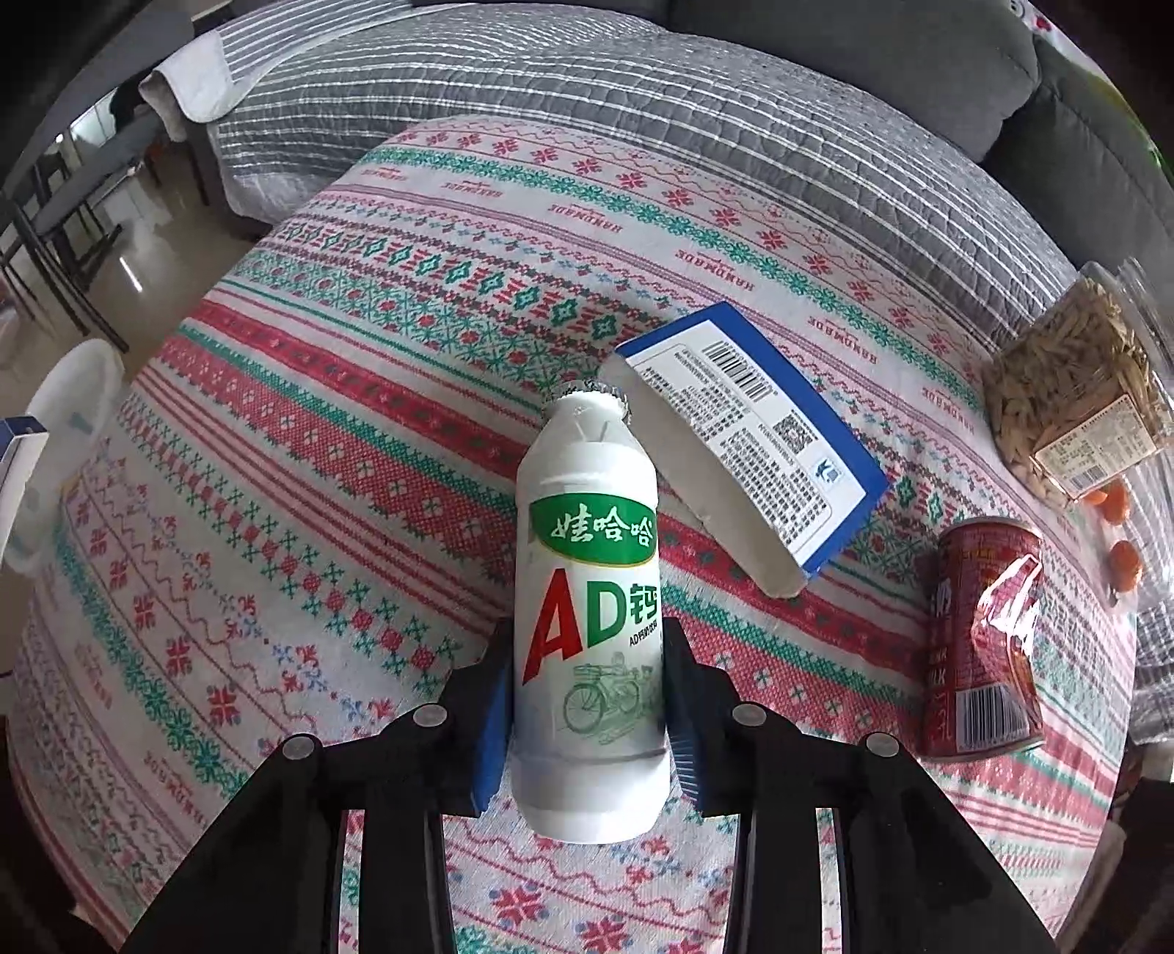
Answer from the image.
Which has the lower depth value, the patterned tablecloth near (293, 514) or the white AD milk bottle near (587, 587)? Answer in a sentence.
Depth-wise, of the patterned tablecloth near (293, 514) and the white AD milk bottle near (587, 587), the nearer is the white AD milk bottle.
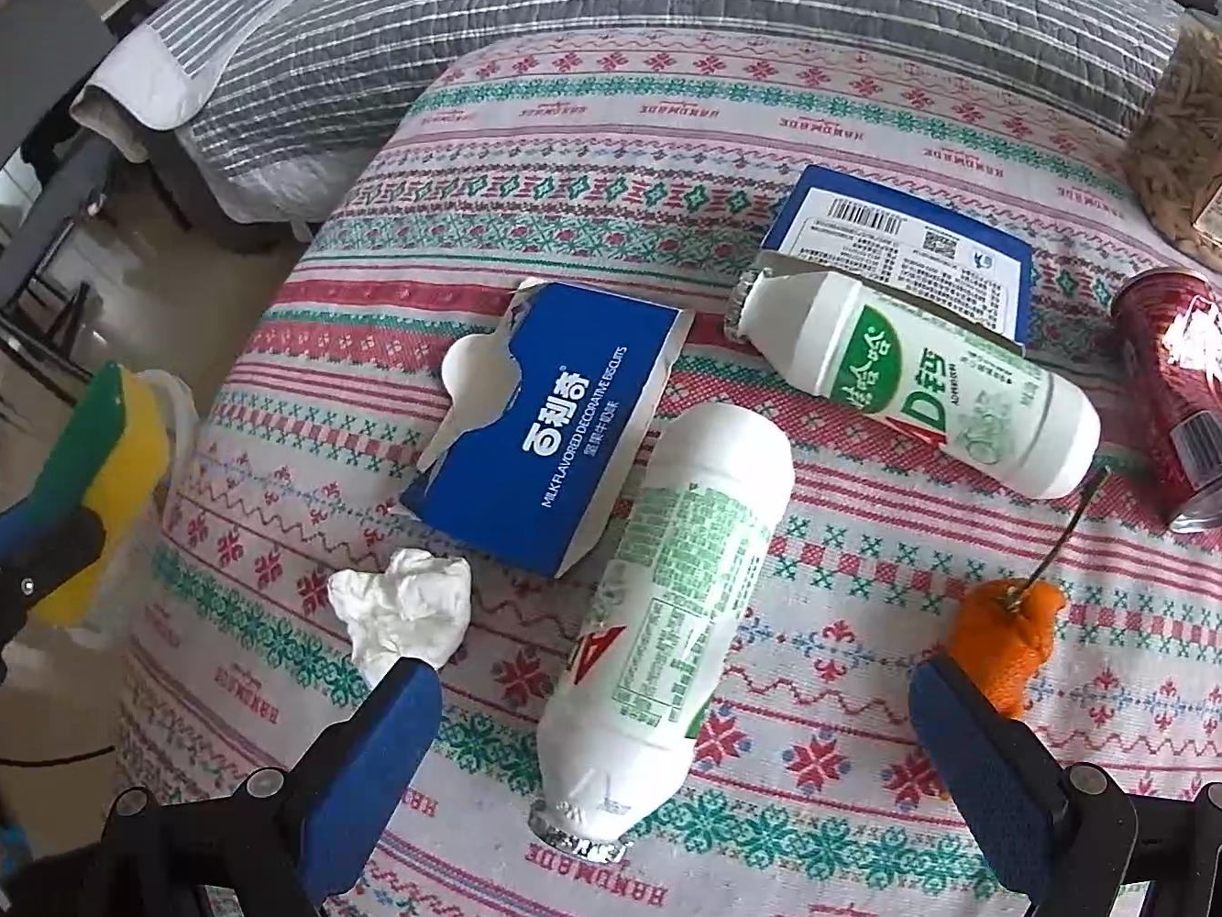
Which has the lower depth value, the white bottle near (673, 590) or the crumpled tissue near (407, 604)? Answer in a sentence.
Depth-wise, of the white bottle near (673, 590) and the crumpled tissue near (407, 604), the nearer is the white bottle.
